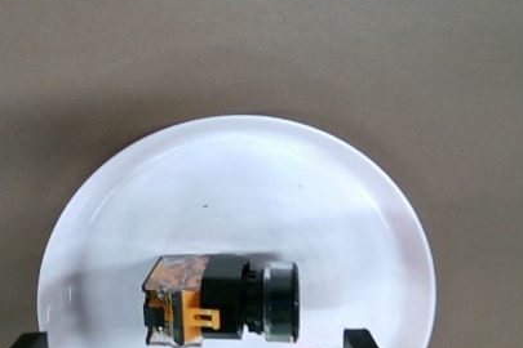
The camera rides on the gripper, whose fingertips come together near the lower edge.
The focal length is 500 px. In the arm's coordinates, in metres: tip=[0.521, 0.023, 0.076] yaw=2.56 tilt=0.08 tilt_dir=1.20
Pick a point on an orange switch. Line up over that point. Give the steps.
Orange switch: pixel (220, 302)
Spot straight below the gripper: (200, 270)
Offset right in the picture ≈ 0.009 m
Offset up in the picture ≈ -0.010 m
Picture right, in the arm's axes = (cos(yaw), sin(yaw)) = (cos(2.56), sin(2.56)) = (-0.836, 0.549)
Picture up, in the arm's axes = (-sin(yaw), cos(yaw)) = (-0.549, -0.836)
Move = offset right × picture right + offset up × picture up = 0.009 × (-0.836, 0.549) + (-0.010) × (-0.549, -0.836) = (-0.002, 0.013) m
Target = tip + move = (0.521, 0.023) + (-0.002, 0.013) = (0.519, 0.036) m
Distance to move = √((-0.002)² + 0.013²) = 0.013 m
Lined up to begin with (within 0.02 m)? 0.013 < 0.02, so yes
